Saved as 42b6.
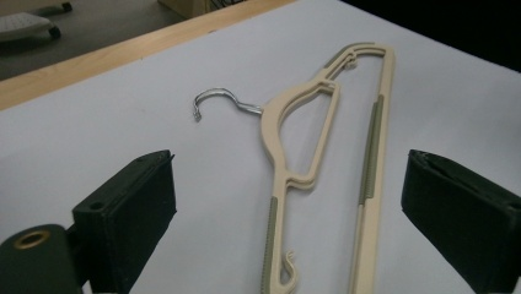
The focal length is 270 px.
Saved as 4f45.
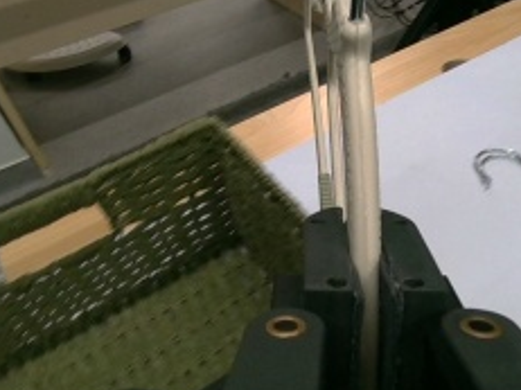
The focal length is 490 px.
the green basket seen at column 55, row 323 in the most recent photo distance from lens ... 36cm
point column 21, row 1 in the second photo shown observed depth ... 128cm
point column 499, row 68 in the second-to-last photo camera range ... 39cm
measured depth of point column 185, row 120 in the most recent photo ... 162cm
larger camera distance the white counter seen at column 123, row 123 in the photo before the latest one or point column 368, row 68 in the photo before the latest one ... point column 368, row 68 in the photo before the latest one
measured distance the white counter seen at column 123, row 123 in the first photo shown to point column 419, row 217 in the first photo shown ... 29cm
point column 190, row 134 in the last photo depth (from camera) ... 33cm
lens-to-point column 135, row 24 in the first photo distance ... 164cm
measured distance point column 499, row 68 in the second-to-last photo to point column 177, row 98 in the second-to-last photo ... 46cm
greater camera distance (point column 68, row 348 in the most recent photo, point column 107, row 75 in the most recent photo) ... point column 107, row 75 in the most recent photo
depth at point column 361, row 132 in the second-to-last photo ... 29cm
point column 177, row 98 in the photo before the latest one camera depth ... 32cm
